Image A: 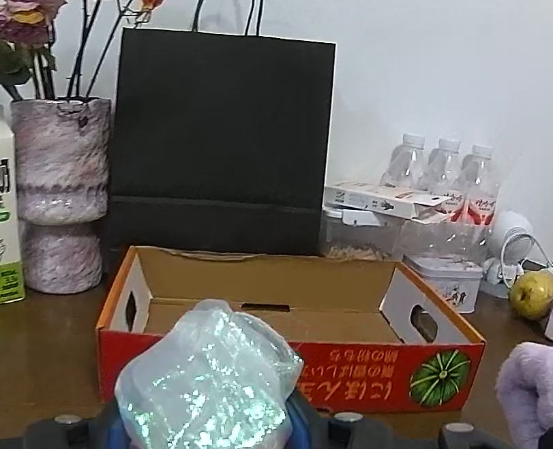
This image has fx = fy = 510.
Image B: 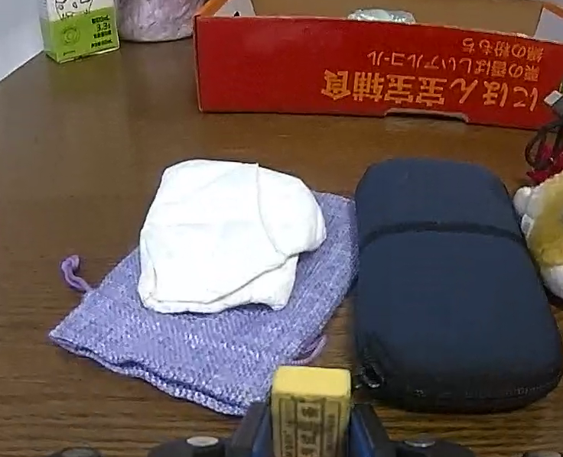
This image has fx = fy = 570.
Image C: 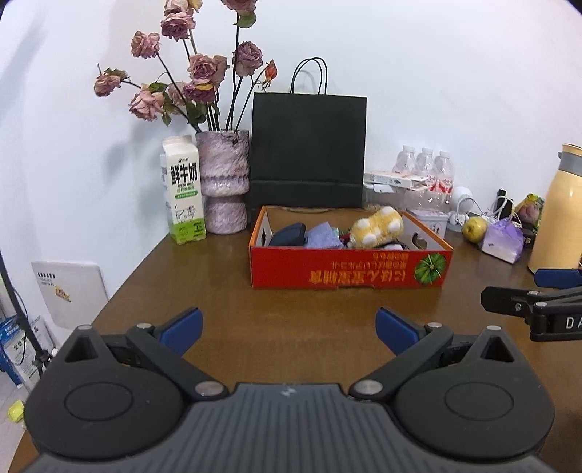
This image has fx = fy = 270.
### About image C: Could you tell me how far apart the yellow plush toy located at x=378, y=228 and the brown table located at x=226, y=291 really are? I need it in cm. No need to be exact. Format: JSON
{"answer_cm": 28}

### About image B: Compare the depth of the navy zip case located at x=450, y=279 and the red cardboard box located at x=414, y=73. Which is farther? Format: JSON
{"answer": "red cardboard box"}

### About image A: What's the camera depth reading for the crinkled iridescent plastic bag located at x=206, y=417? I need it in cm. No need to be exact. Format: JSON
{"answer_cm": 11}

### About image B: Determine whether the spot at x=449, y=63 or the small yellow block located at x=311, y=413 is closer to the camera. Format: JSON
{"answer": "small yellow block located at x=311, y=413"}

